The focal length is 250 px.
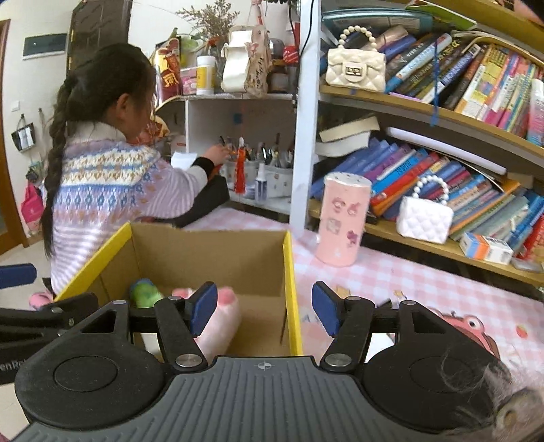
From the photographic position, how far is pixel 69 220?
1.169ft

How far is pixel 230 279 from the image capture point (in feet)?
1.206

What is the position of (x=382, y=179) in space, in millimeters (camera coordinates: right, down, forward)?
(279, -108, 538)

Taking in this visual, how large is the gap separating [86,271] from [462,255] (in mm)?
670

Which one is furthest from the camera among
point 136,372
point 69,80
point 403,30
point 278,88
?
point 278,88

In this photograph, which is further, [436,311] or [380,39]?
[380,39]

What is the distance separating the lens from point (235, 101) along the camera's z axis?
874 millimetres

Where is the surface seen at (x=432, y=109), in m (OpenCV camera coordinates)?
(0.323, -0.220, 0.366)

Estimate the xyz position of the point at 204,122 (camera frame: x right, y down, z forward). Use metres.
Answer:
(-0.194, -0.346, 0.786)

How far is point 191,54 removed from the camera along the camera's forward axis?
80.8 centimetres

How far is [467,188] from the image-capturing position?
1.418 ft

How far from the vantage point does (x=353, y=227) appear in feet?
1.397

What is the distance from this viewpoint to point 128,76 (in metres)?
0.343

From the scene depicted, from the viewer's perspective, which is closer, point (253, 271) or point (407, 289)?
point (253, 271)

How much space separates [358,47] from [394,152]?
249 mm

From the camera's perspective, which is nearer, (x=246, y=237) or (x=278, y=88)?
(x=246, y=237)

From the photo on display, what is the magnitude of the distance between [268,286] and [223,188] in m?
0.407

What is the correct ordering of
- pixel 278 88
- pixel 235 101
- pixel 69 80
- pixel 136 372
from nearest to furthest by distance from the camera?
1. pixel 136 372
2. pixel 69 80
3. pixel 278 88
4. pixel 235 101

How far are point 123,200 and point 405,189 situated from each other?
56.6cm

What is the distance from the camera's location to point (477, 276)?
0.435 meters

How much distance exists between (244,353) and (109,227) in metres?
0.294

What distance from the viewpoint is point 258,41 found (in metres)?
0.448

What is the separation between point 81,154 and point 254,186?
482 millimetres
